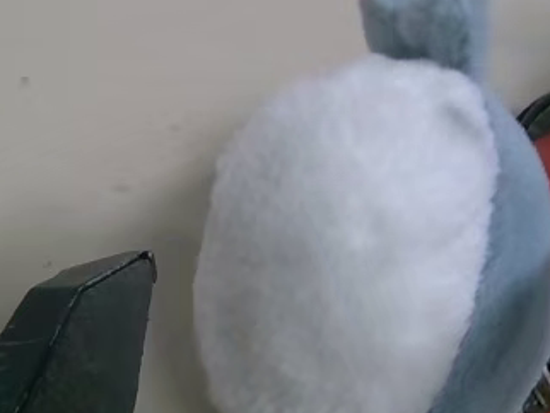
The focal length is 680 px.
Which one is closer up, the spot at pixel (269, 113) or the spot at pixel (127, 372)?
The spot at pixel (127, 372).

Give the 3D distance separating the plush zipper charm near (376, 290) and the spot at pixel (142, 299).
Approx. 34 mm.

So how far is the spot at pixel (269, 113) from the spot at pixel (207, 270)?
Approx. 28 mm.

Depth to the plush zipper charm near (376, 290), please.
Approx. 97 mm.

